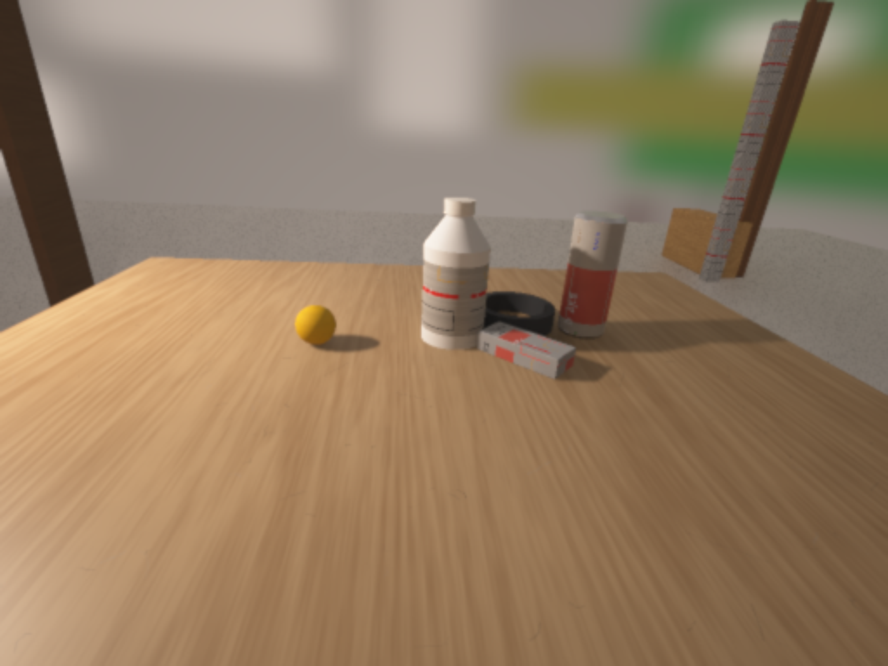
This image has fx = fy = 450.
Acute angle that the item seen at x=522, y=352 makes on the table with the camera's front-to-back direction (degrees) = 51 deg
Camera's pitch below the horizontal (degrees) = 24 deg
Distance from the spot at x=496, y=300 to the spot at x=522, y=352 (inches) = 5.7 inches
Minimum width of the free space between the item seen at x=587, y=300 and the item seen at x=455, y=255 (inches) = 3.7 inches
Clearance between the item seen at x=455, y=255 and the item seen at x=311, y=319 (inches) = 3.5 inches
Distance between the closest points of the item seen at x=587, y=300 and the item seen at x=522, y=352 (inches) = 2.5 inches
